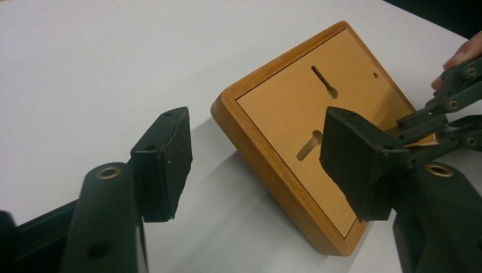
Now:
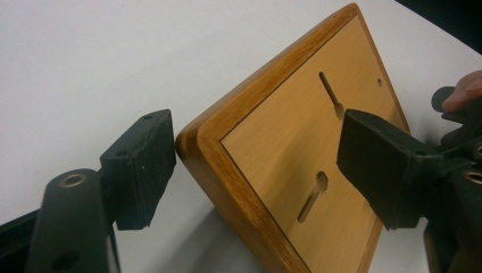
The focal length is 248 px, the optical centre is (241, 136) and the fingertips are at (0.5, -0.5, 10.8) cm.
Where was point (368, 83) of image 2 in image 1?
[363, 75]
